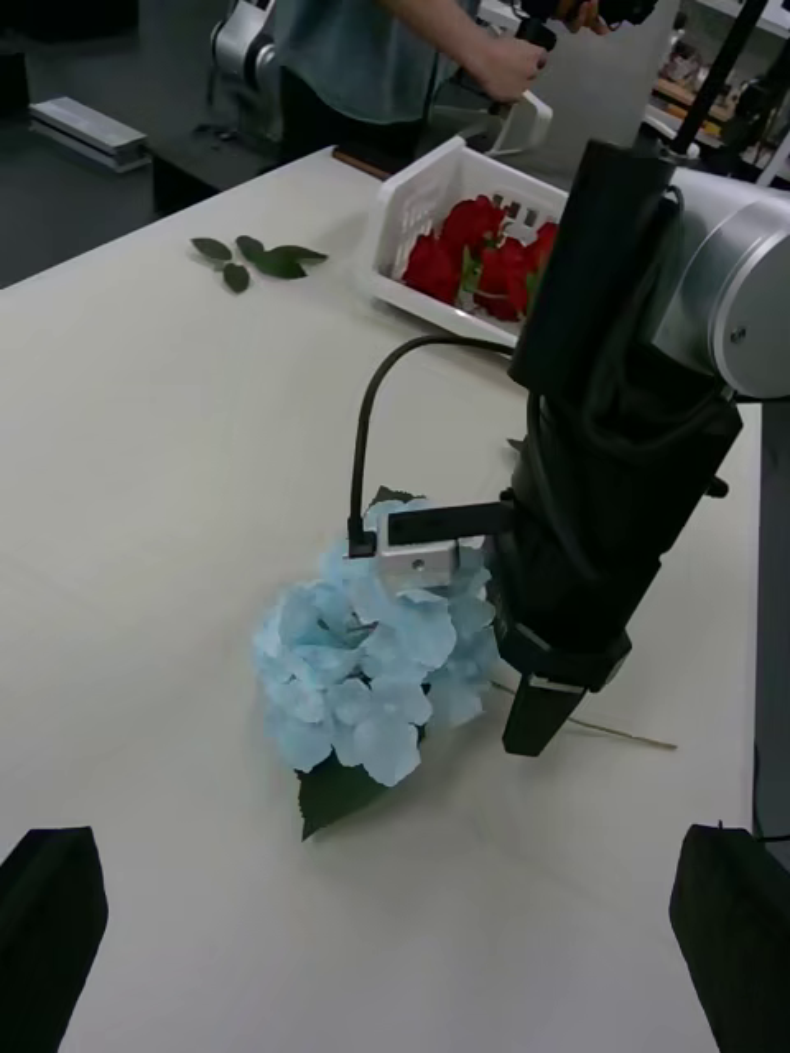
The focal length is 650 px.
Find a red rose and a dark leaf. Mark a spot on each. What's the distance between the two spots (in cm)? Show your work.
Red rose: at (428, 265), depth ≈ 68.2 cm
Dark leaf: at (234, 275), depth ≈ 68.0 cm
Offset across the image ≈ 20.6 cm
Depth offset = 68.2 - 68.0 = 0.2 cm
Distance = √(offset across the image² + depth offset²) = √(20.6² + 0.2²) = 20.6 cm
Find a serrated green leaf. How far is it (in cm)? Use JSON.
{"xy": [214, 250], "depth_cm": 69.4}
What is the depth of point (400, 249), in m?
0.738
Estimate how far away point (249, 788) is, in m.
0.358
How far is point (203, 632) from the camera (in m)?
0.412
